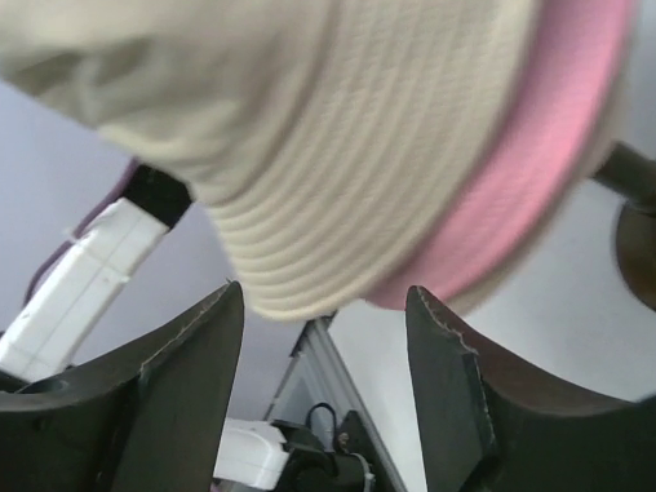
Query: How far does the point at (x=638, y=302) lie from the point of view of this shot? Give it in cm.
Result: around 41.9 centimetres
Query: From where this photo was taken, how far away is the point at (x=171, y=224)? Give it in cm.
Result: around 46.3 centimetres
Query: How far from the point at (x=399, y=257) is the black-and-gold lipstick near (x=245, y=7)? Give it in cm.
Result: I don't see a black-and-gold lipstick.
